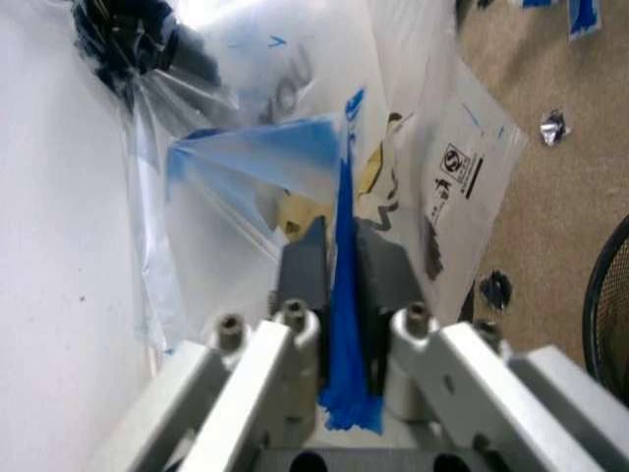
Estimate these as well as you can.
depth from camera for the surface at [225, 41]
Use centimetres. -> That's 24.8 centimetres.
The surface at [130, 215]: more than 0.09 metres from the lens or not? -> yep
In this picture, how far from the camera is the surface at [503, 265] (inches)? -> I'd say 23.0 inches.
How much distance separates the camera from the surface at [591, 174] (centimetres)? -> The camera is 54.2 centimetres from the surface at [591, 174].
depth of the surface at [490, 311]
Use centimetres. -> I'd estimate 57.0 centimetres.
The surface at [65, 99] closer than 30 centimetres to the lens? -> yep
